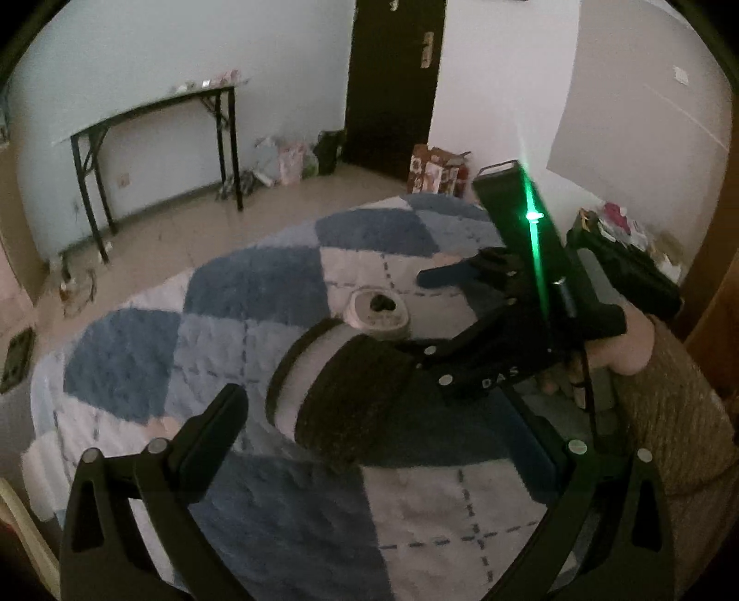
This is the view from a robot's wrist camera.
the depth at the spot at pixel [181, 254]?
105.8 cm
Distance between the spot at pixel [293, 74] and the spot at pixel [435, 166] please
123.6 cm
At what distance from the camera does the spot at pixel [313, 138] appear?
183.0 cm
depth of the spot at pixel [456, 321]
23.5 cm
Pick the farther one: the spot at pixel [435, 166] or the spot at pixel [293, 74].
the spot at pixel [293, 74]
